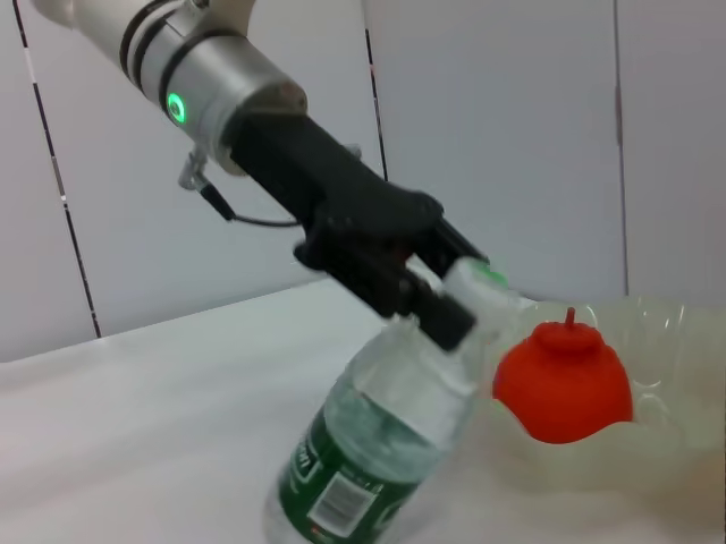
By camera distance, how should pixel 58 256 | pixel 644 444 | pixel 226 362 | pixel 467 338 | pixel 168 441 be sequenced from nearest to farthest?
pixel 467 338 → pixel 644 444 → pixel 168 441 → pixel 226 362 → pixel 58 256

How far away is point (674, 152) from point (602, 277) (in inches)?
5.72

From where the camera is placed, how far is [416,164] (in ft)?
2.937

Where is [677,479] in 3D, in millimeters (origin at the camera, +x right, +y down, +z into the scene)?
(173, 116, 391)

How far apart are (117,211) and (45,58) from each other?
0.625 ft

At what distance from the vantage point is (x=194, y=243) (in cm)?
90.3

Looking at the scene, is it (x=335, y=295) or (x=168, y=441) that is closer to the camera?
(x=168, y=441)

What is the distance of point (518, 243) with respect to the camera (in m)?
0.750

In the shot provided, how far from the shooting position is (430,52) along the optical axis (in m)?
0.808

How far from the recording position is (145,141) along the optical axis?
0.846 m

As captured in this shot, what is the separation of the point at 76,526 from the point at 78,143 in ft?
1.685

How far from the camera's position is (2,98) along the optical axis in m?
0.770

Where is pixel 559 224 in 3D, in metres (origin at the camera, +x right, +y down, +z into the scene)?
(0.189, -0.049, 0.688)

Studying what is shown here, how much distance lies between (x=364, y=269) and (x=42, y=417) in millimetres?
457

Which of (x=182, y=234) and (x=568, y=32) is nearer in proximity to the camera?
(x=568, y=32)

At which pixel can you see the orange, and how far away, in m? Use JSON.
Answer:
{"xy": [563, 384], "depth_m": 0.437}

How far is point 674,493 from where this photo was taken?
15.28 inches

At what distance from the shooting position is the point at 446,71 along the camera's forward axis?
0.790 m
